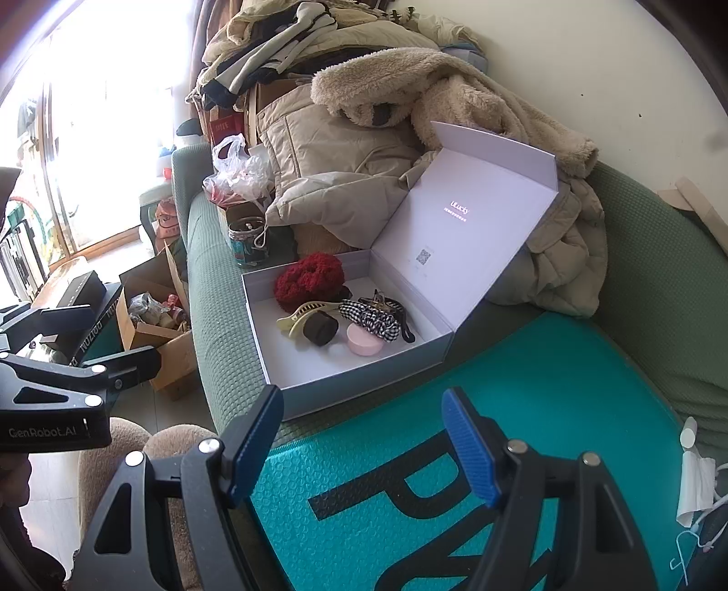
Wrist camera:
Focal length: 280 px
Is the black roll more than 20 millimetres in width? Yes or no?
Yes
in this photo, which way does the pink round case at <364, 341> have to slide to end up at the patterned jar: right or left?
left
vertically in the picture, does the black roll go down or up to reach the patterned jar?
up
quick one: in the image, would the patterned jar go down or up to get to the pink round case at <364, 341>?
down
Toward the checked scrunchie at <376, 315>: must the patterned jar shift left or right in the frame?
right
